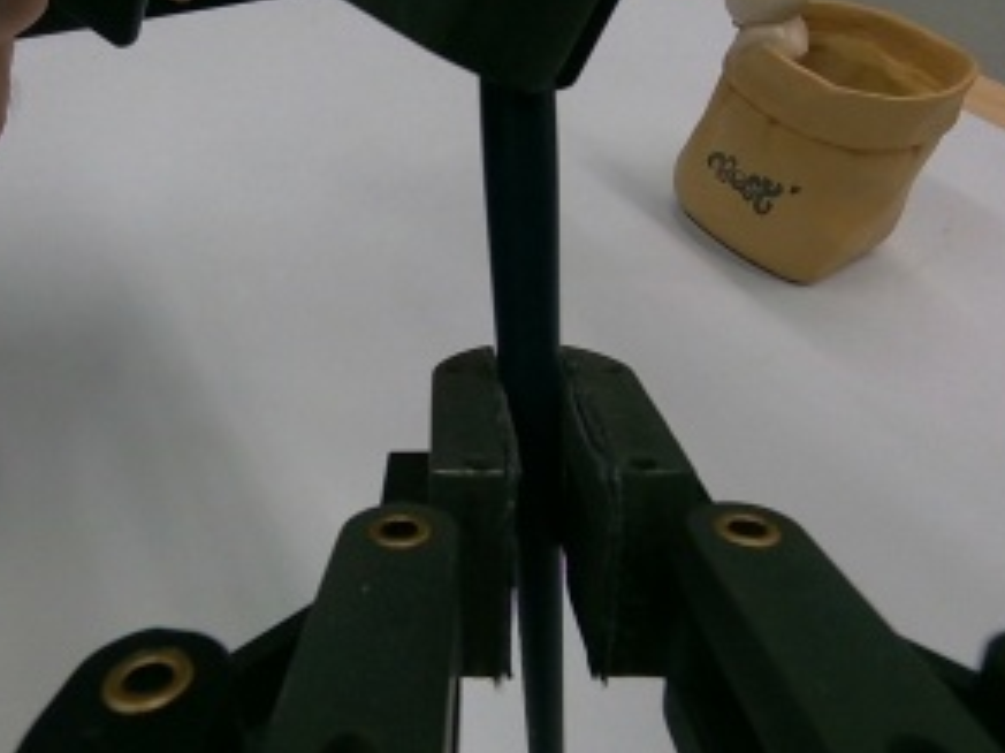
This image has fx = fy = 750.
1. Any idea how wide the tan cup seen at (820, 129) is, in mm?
Close to 74 millimetres.
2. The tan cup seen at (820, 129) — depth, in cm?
I'd say 24.3 centimetres.
